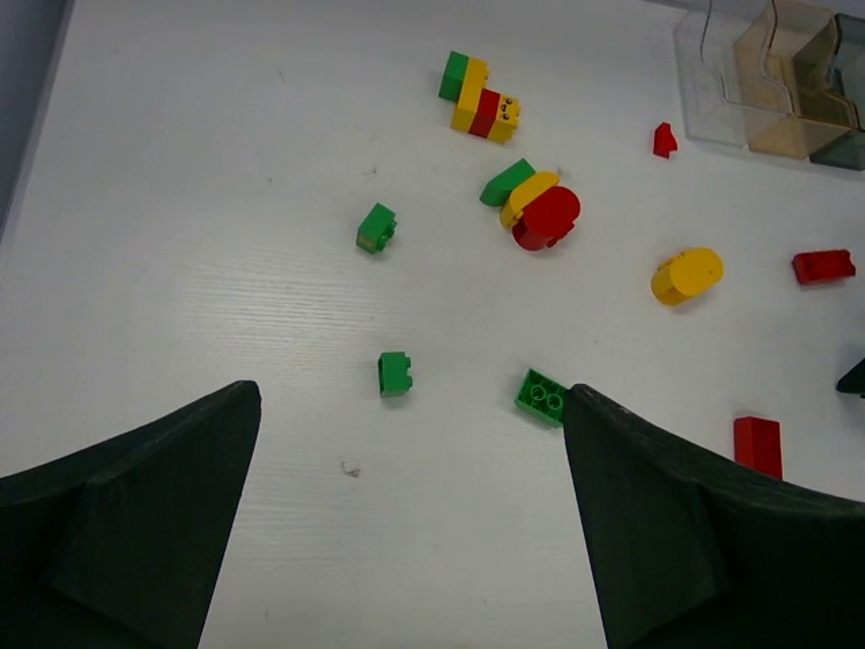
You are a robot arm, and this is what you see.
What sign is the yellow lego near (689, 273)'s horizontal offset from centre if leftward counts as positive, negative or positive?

negative

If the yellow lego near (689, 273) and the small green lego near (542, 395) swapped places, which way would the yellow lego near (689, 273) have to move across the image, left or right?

left

